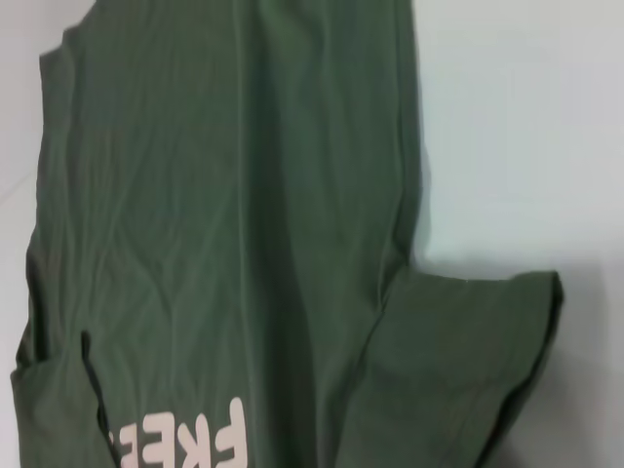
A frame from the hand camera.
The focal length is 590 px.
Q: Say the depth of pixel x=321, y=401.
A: 31.5 cm
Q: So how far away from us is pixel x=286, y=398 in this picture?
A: 33.4 cm
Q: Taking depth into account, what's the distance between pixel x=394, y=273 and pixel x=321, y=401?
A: 7.9 cm
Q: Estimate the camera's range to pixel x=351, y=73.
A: 35.3 cm
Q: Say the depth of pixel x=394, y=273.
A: 30.3 cm
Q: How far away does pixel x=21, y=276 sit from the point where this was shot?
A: 66.7 cm
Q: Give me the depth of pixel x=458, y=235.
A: 28.6 cm
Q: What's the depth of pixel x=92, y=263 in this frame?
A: 54.8 cm
